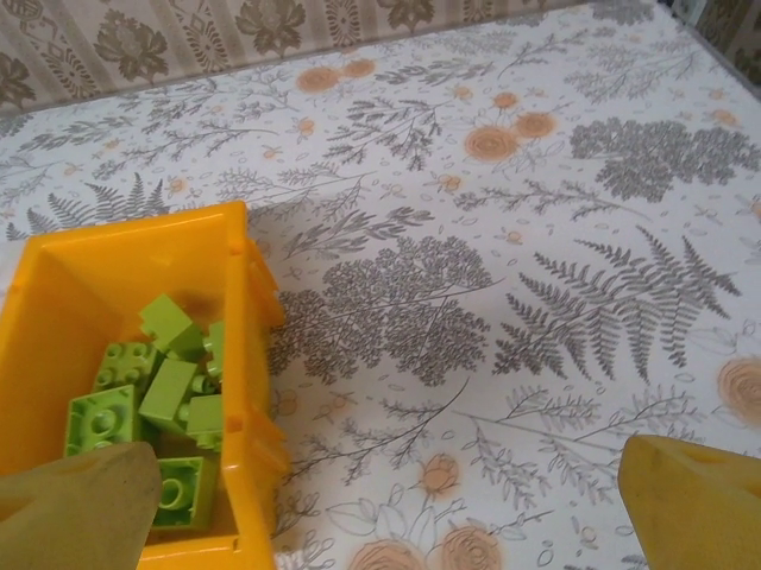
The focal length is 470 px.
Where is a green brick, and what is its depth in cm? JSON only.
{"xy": [205, 412], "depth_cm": 23.1}
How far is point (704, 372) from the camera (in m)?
0.252
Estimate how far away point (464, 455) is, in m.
0.242
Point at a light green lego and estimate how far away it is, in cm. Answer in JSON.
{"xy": [188, 477], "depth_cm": 22.8}
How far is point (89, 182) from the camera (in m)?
0.388
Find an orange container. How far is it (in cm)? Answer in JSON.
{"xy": [83, 284], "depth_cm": 26.3}
